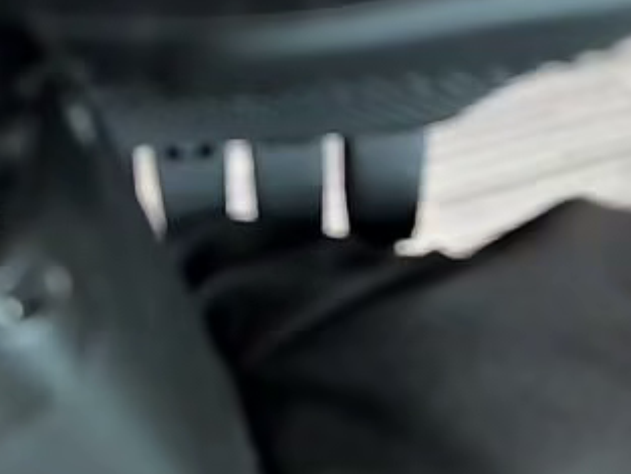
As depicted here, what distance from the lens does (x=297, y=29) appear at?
0.06 meters

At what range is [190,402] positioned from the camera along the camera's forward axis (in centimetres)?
7.3

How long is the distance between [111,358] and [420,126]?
5.1 centimetres

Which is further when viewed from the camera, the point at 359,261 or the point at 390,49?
the point at 359,261

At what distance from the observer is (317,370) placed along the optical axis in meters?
0.10

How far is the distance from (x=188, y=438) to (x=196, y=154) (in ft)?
0.20

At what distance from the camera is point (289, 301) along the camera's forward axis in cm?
11.0

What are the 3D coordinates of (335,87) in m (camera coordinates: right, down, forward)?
(0.002, -0.018, 0.071)

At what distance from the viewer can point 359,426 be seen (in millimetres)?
99

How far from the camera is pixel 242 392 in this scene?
0.333ft

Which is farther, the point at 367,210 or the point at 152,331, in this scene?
the point at 367,210

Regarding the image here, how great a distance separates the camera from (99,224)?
0.06m

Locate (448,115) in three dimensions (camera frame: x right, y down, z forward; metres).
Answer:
(0.018, -0.017, 0.083)

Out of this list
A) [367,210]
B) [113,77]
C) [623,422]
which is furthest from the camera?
[367,210]

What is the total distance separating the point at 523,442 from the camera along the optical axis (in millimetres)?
97

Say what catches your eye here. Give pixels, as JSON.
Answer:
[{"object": "dark cloth", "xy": [581, 432]}]

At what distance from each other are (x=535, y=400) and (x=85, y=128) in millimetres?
78

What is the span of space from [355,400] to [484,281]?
3.1 centimetres
